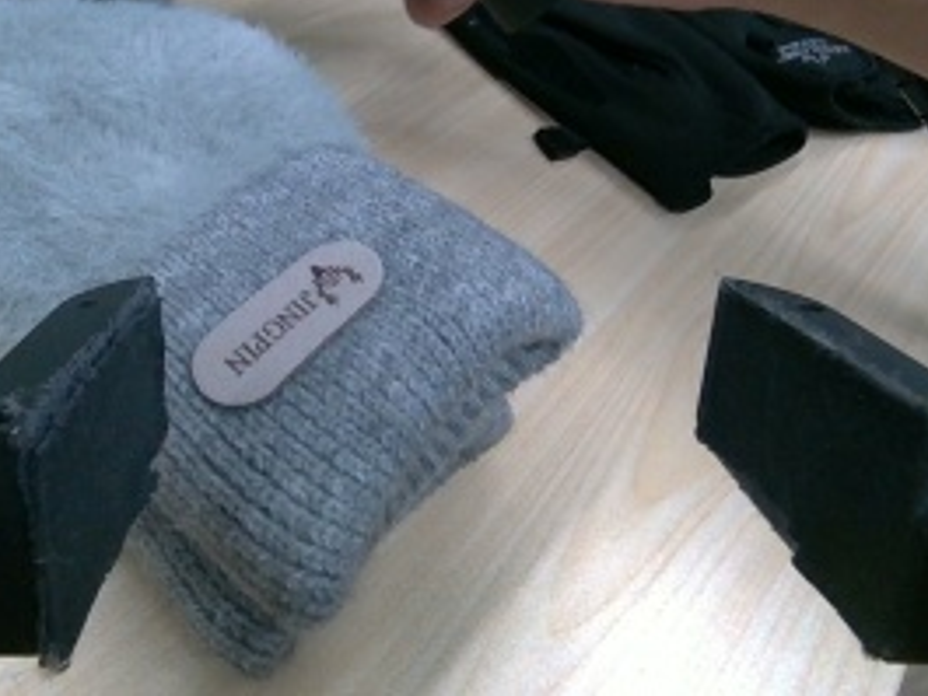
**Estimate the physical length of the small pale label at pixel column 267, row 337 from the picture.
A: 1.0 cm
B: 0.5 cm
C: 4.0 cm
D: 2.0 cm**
C

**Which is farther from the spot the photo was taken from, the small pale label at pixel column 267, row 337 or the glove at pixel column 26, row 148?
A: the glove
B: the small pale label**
A

